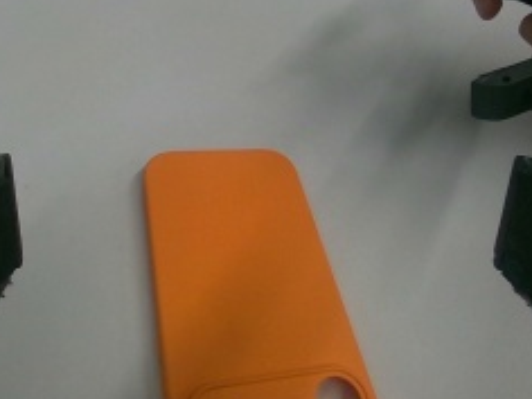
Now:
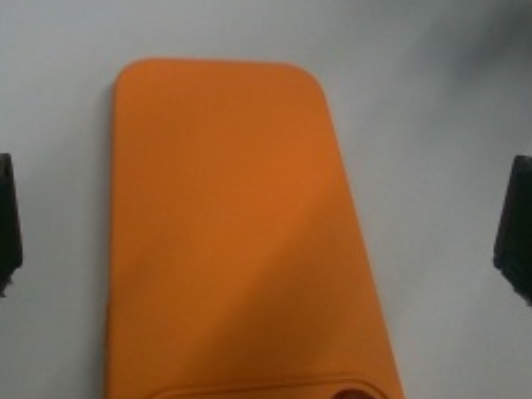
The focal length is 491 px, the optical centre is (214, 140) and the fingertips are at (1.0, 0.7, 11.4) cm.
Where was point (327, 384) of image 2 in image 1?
[316, 373]
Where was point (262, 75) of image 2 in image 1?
[250, 159]
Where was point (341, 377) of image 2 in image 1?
[325, 368]
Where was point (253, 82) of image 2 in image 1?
[244, 164]
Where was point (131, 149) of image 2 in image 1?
[162, 220]
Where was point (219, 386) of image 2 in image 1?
[241, 379]
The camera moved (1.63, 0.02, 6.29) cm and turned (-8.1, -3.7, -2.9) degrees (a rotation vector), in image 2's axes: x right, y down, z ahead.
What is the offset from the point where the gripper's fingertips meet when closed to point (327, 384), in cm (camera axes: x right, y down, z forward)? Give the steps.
In image 1: (316, 373)
Lens distortion: small
With the camera's turn undone = (316, 373) rotated by (8.1, 3.7, 2.9) degrees = (333, 301)
Parallax in y = 301 - 384 = -83 px
Pixels from centre = 301 - 140 = 161 px
Depth = (focal length * move down - pixels from centre * move ahead) / parallax = (491 * 0.02 - 161 * 6.29) / (-83) = (9.82 - 1012.69) / (-83) = -1002.87 / (-83) = 12.1 cm
Right of the camera = (x - centre x) * depth / focal length = (327 - 214) * 12.1 / 491 = 2.8 cm
Down from the camera = (y - centre y) * depth / focal length = (384 - 140) * 12.1 / 491 = 6.0 cm
Offset = (right, down, depth) - fingertips = (2.8, 6.0, 12.1) - (1.0, 0.7, 11.4) = (1.8, 5.3, 0.7) cm
Between the fingers? no
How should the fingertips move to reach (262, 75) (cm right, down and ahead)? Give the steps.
In image 1: (250, 159)
Lens distortion: small
With the camera's turn undone = (250, 159) rotated by (8.1, 3.7, 2.9) degrees = (283, 92)
Parallax in x = 283 - 262 = 21 px
Pixels from centre = 283 - 214 = 69 px
Depth = (focal length * move right - pixels from centre * move ahead) / parallax = (491 * 1.63 - 69 * 6.29) / 21 = (800.33 - 434.01) / 21 = 366.32 / 21 = 17.4 cm
Right of the camera = (x - centre x) * depth / focal length = (262 - 214) * 17.4 / 491 = 1.7 cm
Down from the camera = (y - centre y) * depth / focal length = (75 - 140) * 17.4 / 491 = -2.3 cm
Offset = (right, down, depth) - fingertips = (1.7, -2.3, 17.4) - (1.0, 0.7, 11.4) = (0.7, -3.0, 6.0) cm
Between the fingers? no
